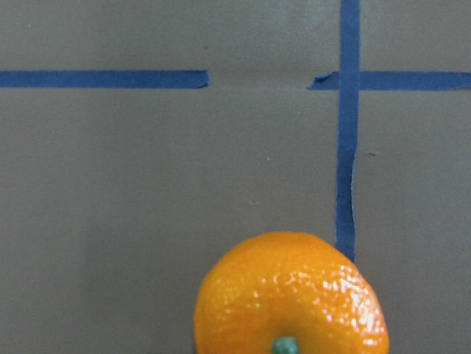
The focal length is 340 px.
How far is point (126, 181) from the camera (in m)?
0.182
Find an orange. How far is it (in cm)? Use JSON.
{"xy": [283, 287], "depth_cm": 11.9}
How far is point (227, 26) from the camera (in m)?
0.184
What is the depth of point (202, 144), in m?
0.180
